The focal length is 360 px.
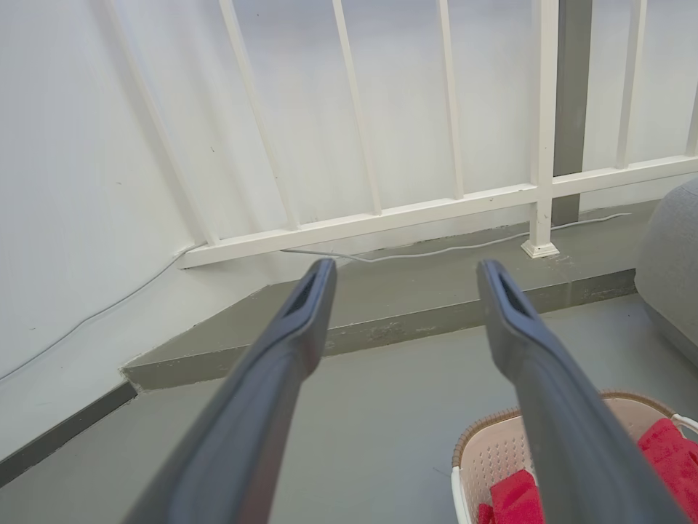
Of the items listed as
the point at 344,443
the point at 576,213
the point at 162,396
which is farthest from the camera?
the point at 576,213

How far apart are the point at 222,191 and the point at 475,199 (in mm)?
595

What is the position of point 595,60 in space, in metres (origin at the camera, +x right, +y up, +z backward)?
(0.629, 0.521, -0.807)

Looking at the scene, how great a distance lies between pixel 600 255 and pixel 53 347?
1.186 meters

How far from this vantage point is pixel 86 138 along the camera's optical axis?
67.8 cm

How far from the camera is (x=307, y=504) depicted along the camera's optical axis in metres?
0.560

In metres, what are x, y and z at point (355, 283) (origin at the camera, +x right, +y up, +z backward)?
(0.017, -0.054, -0.928)

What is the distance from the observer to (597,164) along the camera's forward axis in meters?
0.943

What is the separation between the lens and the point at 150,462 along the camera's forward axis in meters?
0.693

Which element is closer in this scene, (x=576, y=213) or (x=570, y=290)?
(x=570, y=290)

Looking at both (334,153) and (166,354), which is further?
(334,153)

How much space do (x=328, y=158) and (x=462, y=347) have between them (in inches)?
24.03

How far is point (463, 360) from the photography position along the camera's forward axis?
716 mm

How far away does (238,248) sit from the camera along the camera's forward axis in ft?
2.752

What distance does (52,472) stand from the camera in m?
0.729

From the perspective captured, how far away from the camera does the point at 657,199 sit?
958mm

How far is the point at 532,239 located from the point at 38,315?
3.478 ft
